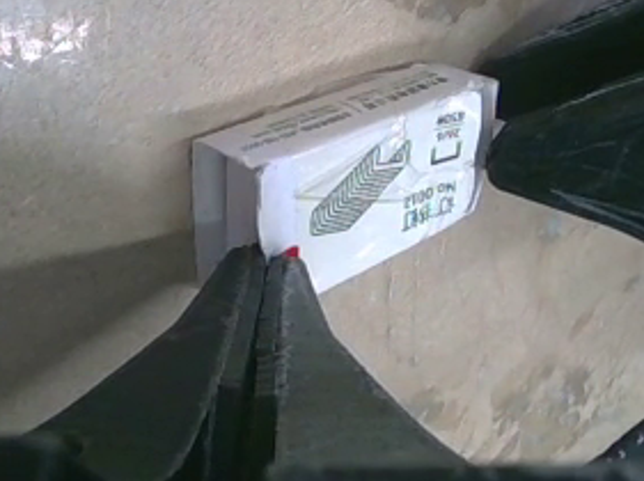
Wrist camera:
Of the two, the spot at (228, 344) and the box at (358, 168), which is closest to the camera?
The spot at (228, 344)

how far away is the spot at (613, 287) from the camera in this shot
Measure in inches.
11.3 inches

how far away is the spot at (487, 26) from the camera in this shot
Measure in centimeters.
19.0 centimeters

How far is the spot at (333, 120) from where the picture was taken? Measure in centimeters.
15.1 centimeters

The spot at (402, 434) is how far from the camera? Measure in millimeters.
79 millimeters

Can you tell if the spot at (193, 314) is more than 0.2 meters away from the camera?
Nope

